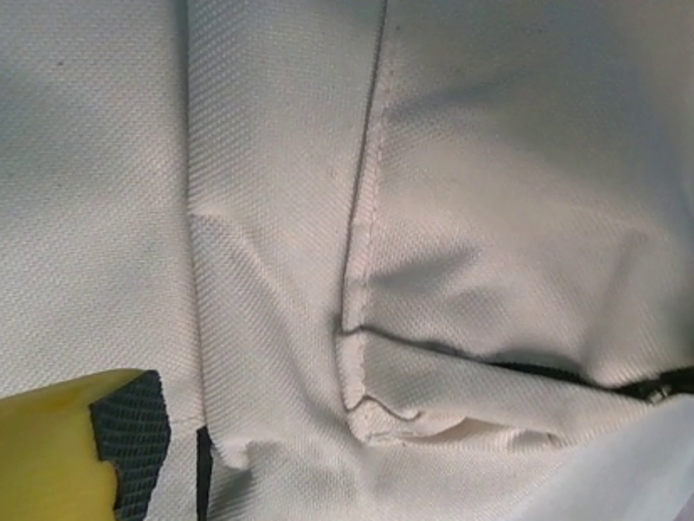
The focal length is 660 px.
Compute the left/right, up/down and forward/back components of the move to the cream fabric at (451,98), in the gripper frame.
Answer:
1 mm right, then 27 mm up, then 51 mm forward
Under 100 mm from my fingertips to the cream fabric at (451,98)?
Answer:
Yes
